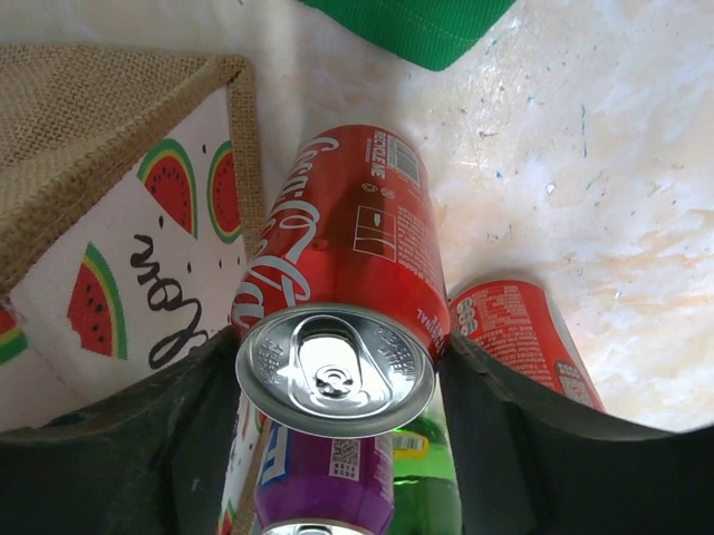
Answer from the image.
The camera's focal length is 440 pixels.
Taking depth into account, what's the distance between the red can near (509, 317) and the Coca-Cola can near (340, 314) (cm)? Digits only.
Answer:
13.0
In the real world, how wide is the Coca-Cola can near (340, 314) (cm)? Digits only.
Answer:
5.8
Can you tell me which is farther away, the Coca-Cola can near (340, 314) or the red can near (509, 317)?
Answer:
red can
